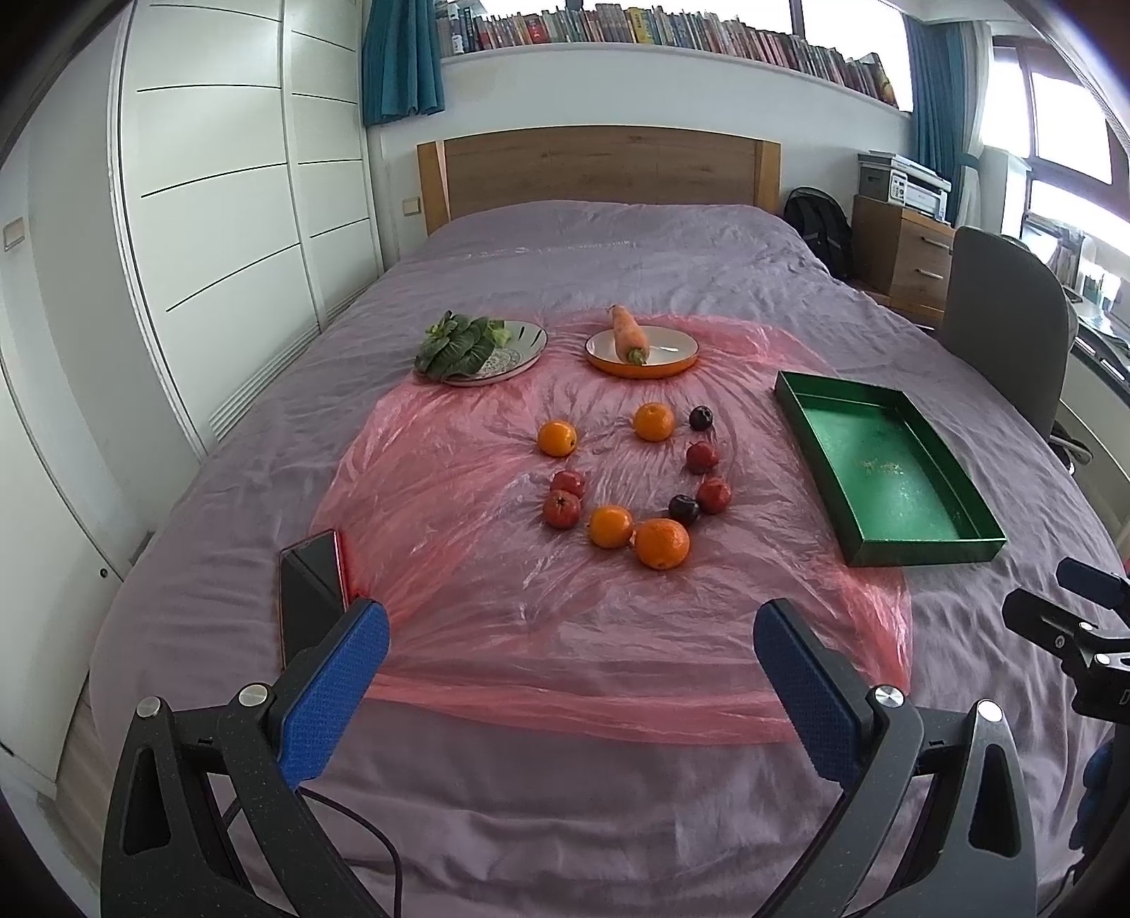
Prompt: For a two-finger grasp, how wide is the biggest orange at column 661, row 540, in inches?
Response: 1.8 in

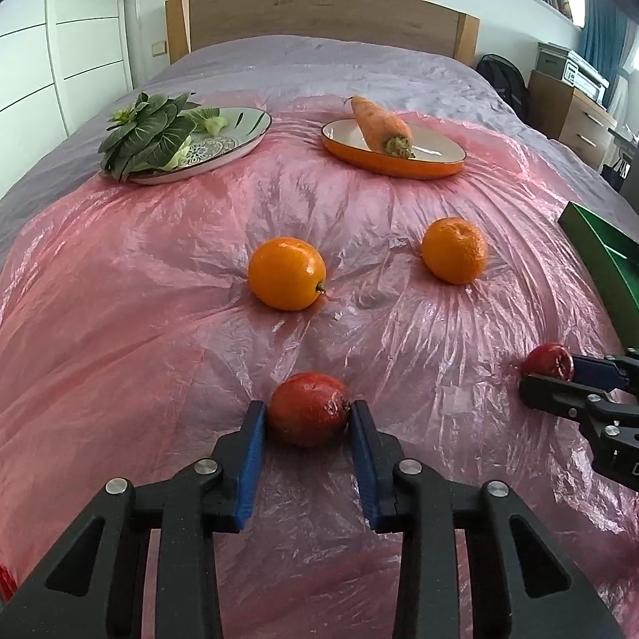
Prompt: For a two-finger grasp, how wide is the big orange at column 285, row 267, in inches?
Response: 1.6 in

